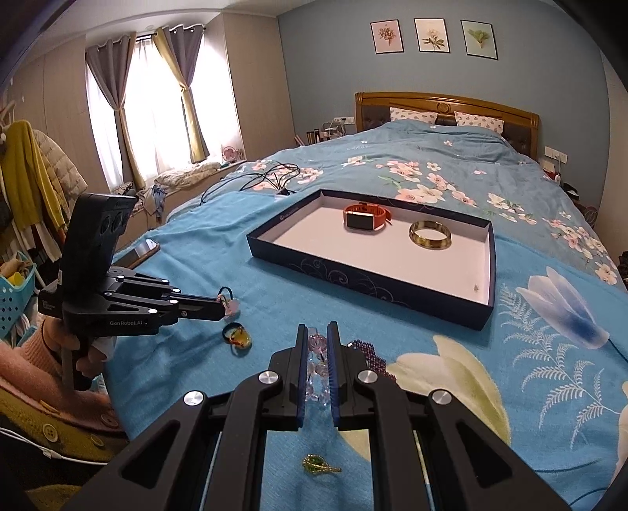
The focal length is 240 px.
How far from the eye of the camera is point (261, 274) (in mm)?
292

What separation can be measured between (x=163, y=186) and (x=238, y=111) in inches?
43.11

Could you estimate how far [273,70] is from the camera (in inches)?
81.55

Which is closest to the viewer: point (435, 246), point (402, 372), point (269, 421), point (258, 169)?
point (269, 421)

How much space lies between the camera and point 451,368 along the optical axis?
0.161 meters

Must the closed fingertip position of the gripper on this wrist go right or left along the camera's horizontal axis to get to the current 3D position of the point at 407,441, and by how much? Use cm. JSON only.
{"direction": "right", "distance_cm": 2.3}

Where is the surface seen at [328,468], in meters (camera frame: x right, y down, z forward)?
(0.008, 0.123, 0.114)

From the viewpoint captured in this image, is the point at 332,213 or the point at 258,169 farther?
the point at 258,169

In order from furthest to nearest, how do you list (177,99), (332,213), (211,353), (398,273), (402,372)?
(177,99) > (332,213) > (398,273) > (211,353) > (402,372)

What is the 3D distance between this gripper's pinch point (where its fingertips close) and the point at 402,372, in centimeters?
8.8

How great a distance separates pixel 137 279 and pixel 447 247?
0.371 m

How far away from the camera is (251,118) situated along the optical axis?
7.183 ft

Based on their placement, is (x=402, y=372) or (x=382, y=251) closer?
(x=402, y=372)

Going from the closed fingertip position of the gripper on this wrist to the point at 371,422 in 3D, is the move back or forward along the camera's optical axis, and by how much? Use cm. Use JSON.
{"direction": "back", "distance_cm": 6.3}

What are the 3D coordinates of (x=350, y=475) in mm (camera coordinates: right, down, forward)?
(22, 129, 112)

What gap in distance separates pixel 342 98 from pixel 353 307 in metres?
2.691

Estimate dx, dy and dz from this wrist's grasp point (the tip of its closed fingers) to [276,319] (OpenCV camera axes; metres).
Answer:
(-0.040, 0.010, 0.103)

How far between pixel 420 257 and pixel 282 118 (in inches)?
115.44

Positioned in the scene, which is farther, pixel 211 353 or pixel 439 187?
pixel 439 187

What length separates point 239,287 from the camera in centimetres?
27.7

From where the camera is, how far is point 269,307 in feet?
0.806

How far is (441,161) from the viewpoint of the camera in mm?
877

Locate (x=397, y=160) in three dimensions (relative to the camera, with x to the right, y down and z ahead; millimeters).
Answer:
(311, -420, 807)

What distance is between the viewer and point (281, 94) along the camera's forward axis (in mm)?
2321

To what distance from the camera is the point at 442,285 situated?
23.6 cm

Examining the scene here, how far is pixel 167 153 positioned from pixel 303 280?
2587 millimetres

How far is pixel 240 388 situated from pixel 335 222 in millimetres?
330
